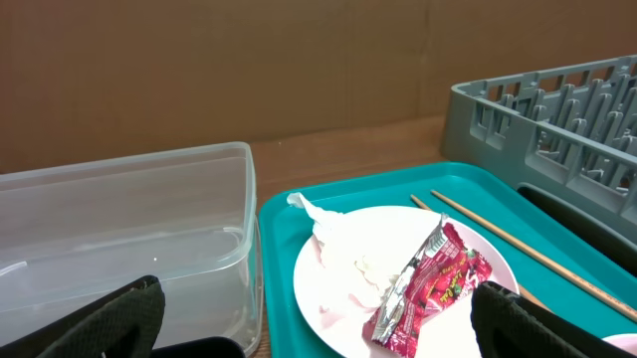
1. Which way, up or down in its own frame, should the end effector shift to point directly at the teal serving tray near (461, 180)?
down
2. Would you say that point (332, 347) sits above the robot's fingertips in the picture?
no
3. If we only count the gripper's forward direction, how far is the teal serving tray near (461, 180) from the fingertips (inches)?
12.6
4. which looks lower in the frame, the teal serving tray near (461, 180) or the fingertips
the fingertips
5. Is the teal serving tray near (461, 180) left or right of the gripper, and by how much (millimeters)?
right: 190
